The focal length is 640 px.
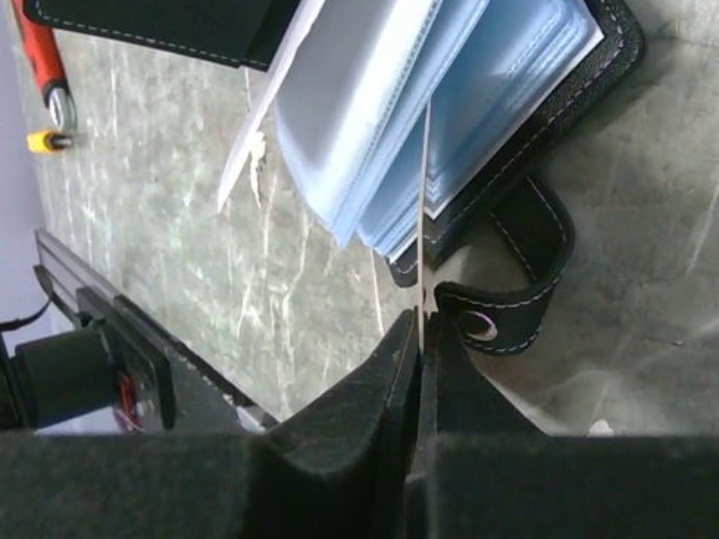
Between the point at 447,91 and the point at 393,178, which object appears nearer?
the point at 447,91

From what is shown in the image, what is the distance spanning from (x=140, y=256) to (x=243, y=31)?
11.18 inches

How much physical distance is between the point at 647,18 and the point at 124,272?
433 millimetres

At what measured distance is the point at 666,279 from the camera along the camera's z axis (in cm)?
12.3

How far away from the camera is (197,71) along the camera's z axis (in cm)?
29.8

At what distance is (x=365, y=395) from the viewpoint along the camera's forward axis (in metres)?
0.094

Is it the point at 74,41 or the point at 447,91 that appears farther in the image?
the point at 74,41

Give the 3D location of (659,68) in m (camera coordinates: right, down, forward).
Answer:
(0.058, -0.039, 0.114)

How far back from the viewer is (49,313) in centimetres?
73.6

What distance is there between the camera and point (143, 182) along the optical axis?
40.2 cm

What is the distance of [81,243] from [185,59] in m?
0.324

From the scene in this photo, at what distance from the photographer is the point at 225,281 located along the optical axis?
1.064 feet

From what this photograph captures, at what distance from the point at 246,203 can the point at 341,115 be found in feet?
0.460

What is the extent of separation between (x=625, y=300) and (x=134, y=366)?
15.92 inches

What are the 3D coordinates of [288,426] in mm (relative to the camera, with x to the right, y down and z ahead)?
(-9, 20, 85)

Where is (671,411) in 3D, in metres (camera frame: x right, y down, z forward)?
(0.066, 0.031, 0.129)

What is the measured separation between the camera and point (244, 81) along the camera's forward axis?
260 millimetres

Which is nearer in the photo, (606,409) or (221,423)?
(606,409)

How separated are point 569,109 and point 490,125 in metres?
0.019

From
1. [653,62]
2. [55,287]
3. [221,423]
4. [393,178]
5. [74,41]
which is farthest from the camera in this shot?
[55,287]

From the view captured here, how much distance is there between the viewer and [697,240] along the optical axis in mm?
116

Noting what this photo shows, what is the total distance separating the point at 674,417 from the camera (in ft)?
0.423

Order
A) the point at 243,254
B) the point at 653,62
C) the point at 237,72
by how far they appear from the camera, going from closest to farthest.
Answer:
the point at 653,62 → the point at 237,72 → the point at 243,254
